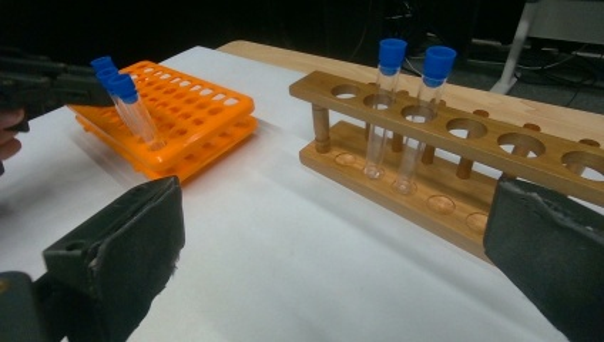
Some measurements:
Within the frame, could more equal-width items be lined up side by side to the left of the test tube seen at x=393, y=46 than to its right? yes
If this photo were printed as a transparency, would the blue cap seen at x=440, y=54 appear on the right or left when viewed face-up? right
